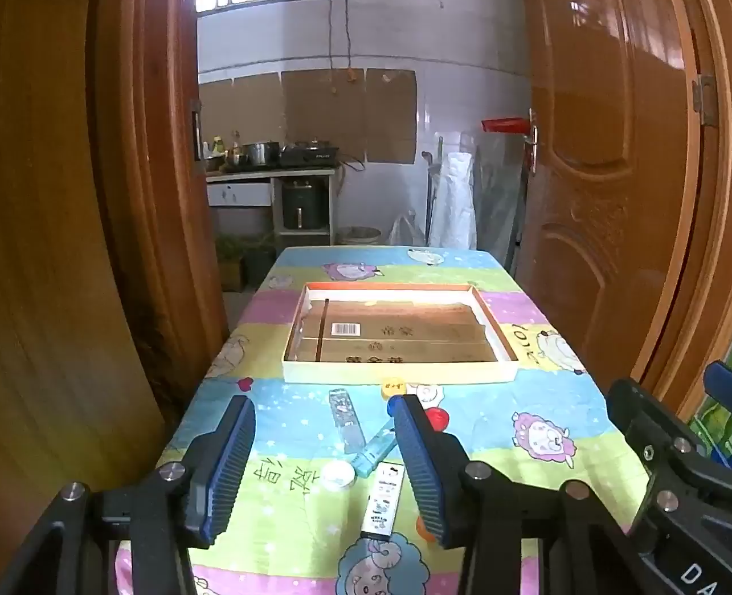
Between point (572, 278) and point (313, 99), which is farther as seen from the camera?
point (313, 99)

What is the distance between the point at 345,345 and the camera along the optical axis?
0.483 m

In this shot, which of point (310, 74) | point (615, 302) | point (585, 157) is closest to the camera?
point (615, 302)

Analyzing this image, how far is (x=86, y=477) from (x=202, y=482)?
10.04 inches

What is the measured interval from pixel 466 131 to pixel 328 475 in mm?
2376

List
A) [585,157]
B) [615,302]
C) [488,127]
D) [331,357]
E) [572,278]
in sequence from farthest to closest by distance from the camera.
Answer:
[488,127]
[572,278]
[585,157]
[615,302]
[331,357]

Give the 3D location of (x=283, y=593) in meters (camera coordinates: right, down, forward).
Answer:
(-0.054, 0.220, 0.185)

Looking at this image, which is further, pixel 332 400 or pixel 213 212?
pixel 213 212

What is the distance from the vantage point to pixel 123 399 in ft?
0.847

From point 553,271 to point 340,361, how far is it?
0.891 m

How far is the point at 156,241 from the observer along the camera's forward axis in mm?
323

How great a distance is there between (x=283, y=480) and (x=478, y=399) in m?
0.240

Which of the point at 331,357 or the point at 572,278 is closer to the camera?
the point at 331,357

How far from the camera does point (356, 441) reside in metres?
0.325

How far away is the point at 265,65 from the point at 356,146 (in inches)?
33.75

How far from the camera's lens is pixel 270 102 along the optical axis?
2.032 meters

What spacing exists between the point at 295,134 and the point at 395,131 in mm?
661

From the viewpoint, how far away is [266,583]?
0.191m

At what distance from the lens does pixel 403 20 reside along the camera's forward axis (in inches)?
70.88

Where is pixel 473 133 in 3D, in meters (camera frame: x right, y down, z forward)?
(0.752, -1.112, 2.129)

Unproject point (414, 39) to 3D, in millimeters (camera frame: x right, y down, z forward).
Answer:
(380, -1720, 1862)

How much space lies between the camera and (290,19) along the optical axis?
177.5cm

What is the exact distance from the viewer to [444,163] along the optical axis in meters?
1.586
